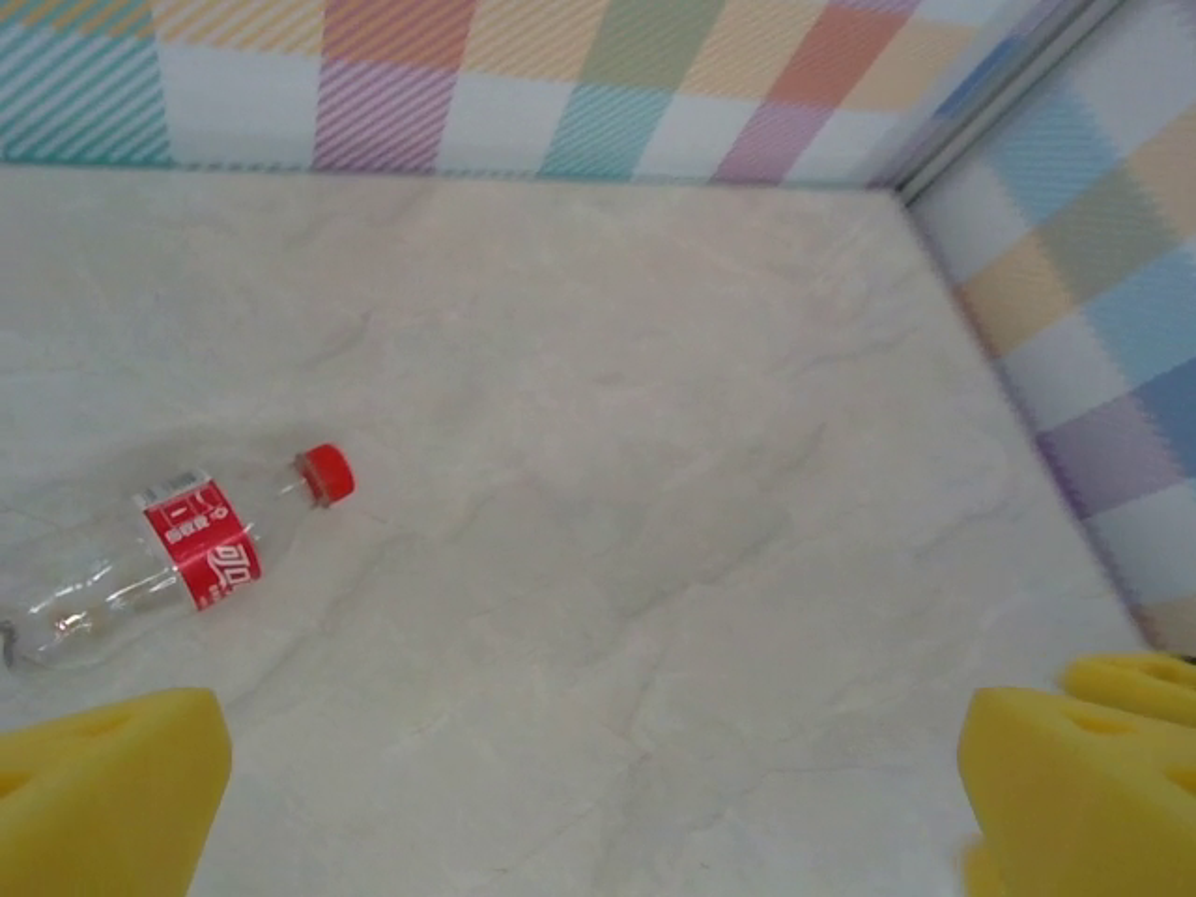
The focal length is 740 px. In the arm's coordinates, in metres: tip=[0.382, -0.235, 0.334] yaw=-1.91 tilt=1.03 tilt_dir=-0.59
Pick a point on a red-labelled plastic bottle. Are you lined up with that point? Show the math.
Red-labelled plastic bottle: pixel (85, 587)
Where the gripper would land, going straight down: (333, 833)
Gap right in the picture ≈ -0.120 m
Gap up in the picture ≈ 0.089 m
Picture right, in the arm's axes = (cos(yaw), sin(yaw)) = (cos(-1.91), sin(-1.91)) = (-0.333, -0.943)
Picture up, in the arm's axes = (-sin(yaw), cos(yaw)) = (0.943, -0.333)
Move = gap right × picture right + gap up × picture up = -0.120 × (-0.333, -0.943) + 0.089 × (0.943, -0.333) = (0.124, 0.084) m
Target = tip + move = (0.382, -0.235) + (0.124, 0.084) = (0.506, -0.151) m
Length of the move = √(0.124² + 0.084²) = 0.150 m
Lined up (within 0.02 m)? 0.150 ≥ 0.02, so no
